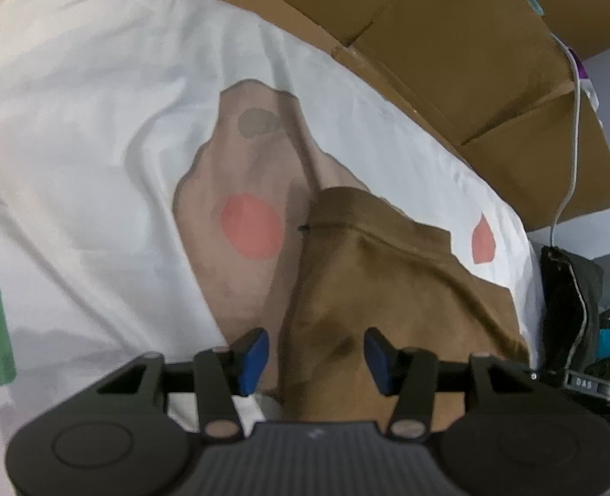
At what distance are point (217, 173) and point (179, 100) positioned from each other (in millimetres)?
56

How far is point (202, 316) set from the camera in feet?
0.464

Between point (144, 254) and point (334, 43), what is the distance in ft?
1.138

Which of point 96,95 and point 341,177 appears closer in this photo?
point 96,95

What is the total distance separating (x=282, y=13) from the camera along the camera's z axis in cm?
29.9

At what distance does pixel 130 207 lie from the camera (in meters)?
0.135

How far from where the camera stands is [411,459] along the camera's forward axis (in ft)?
0.148

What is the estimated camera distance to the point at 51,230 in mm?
108

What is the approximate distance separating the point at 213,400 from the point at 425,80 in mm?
437

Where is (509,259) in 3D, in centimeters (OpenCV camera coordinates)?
(29.8, 1.5, 38.4)

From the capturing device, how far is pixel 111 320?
0.117m

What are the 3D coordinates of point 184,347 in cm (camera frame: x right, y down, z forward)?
(-5.8, 4.6, 13.4)

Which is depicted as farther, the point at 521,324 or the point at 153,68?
the point at 521,324

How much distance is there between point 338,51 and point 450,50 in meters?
0.148

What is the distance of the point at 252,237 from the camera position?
171 mm

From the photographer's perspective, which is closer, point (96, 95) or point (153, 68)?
point (96, 95)

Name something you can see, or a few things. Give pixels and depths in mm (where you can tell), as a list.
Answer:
- white sheet [83, 150]: 124 mm
- white cable [576, 129]
- dark bag [572, 301]: 342 mm
- brown garment [383, 276]: 183 mm

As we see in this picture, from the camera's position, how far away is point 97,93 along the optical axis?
13.4 centimetres
